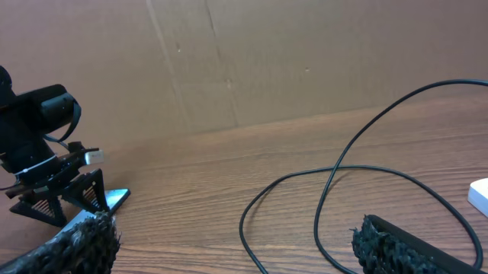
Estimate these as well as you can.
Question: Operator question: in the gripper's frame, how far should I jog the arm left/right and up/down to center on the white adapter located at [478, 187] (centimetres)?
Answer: right 26 cm, down 10 cm

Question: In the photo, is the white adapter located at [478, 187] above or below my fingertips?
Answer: above

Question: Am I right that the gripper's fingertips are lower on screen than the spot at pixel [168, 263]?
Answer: no

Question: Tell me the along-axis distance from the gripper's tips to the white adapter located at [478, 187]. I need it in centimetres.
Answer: roughly 16 cm

